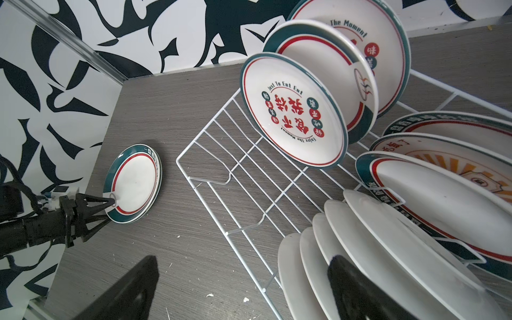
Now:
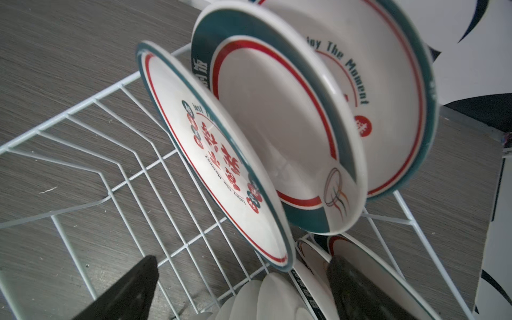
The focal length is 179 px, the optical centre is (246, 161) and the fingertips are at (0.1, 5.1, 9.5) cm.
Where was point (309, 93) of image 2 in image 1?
[327, 43]
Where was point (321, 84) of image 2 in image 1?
[330, 33]
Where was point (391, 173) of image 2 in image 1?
[401, 63]
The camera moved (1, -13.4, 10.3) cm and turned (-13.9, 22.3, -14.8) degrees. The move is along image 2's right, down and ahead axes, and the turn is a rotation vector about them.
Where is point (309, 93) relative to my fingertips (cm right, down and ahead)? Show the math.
Match in image 1: (327, 43)
Lens distortion: small, but non-square pixels can throw off triangulation
Depth ≈ 10.3 cm
Right of the camera ≈ 3.6 cm
Down from the camera ≈ -3.6 cm
From the fingertips = (right, down, depth) − fingertips = (3.6, -3.6, 10.3) − (0.1, 5.1, 9.5) = (3.5, -8.7, 0.8) cm
Between the fingers? no
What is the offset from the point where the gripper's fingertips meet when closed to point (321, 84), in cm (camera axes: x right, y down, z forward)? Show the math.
Match in image 1: (330, 33)
Lens distortion: small, but non-square pixels can throw off triangulation
Depth ≈ 8.8 cm
Right of the camera ≈ 3.7 cm
Down from the camera ≈ -3.5 cm
From the fingertips = (right, down, depth) − fingertips = (3.7, -3.5, 8.8) − (0.1, 5.1, 9.5) = (3.6, -8.6, -0.7) cm
Between the fingers? no
